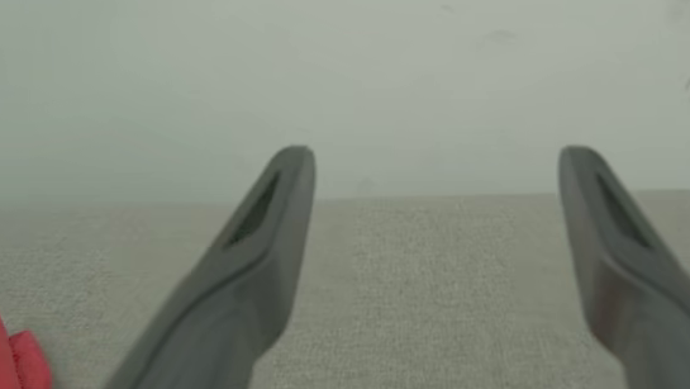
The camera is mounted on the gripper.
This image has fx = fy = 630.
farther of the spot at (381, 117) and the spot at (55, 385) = The spot at (381, 117).
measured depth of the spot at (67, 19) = 24 inches.
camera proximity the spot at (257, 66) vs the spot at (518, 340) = The spot at (518, 340).
